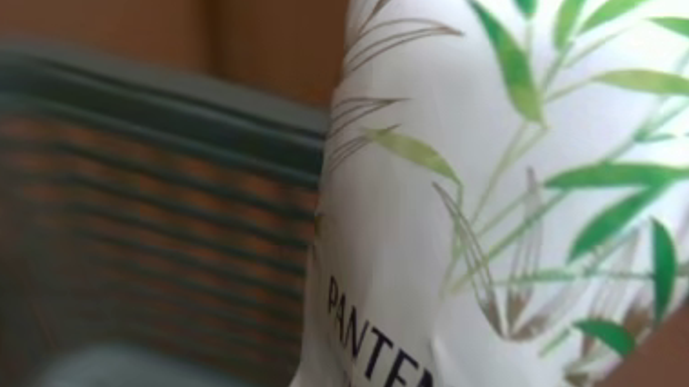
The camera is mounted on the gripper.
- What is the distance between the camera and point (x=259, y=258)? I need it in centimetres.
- The depth is 35.8 cm.
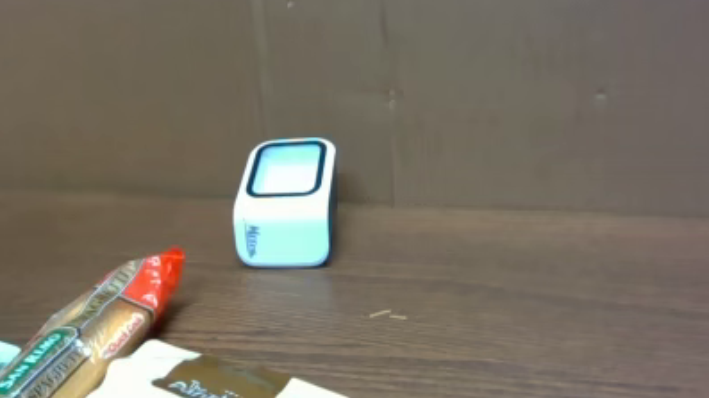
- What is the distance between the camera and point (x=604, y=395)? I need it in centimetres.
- The depth is 36.4 cm.
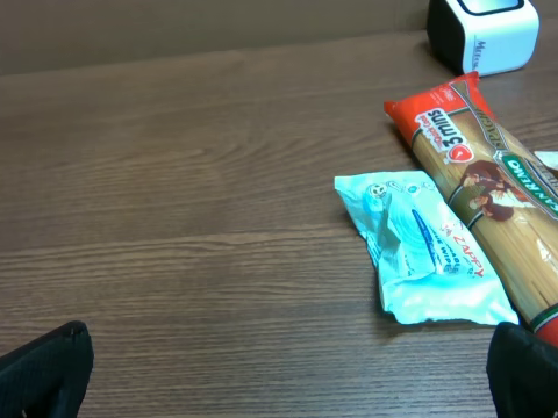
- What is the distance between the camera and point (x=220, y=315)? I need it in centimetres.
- The depth is 26.0 cm.
